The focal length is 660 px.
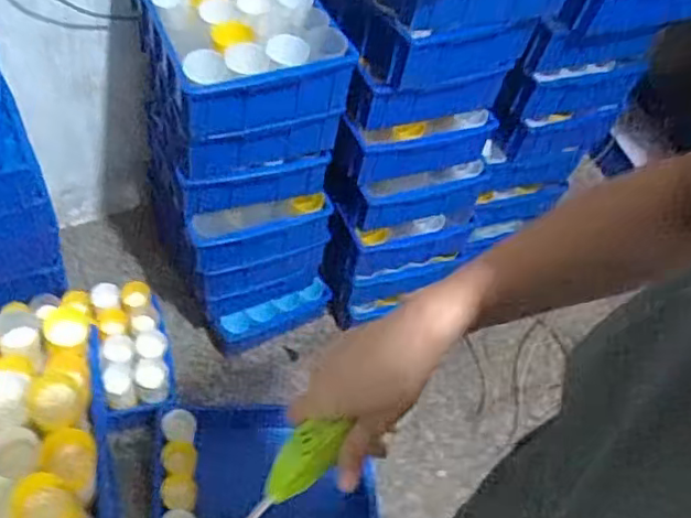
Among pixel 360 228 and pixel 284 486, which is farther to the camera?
pixel 360 228

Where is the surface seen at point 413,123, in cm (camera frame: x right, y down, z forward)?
(11.5, -24.4, 122.4)

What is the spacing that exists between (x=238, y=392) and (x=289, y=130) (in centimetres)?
60.7

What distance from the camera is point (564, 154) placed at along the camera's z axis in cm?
166.0

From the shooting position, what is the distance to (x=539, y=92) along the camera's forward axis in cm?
144.8

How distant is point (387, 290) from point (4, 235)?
2.598 ft

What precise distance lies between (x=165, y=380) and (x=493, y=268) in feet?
2.995

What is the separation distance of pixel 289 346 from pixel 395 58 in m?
0.677

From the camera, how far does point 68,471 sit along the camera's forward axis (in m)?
0.774

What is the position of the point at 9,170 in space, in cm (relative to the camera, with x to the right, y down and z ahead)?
(-55.3, -14.5, 100.0)

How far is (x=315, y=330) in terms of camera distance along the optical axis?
1507 mm

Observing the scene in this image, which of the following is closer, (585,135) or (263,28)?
(263,28)

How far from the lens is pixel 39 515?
2.209ft

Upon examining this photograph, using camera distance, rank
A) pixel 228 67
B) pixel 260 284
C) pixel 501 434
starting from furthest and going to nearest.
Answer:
pixel 501 434, pixel 260 284, pixel 228 67

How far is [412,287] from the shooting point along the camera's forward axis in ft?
4.906

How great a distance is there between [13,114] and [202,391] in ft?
2.213

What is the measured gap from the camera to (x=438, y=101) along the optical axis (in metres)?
1.211

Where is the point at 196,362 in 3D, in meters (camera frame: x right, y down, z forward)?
(-0.325, 0.223, 1.412)

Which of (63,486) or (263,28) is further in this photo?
(263,28)

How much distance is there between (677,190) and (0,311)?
116.0 centimetres

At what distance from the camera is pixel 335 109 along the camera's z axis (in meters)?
1.085

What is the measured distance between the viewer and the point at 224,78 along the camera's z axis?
0.914 metres

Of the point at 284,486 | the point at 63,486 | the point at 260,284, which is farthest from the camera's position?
the point at 260,284
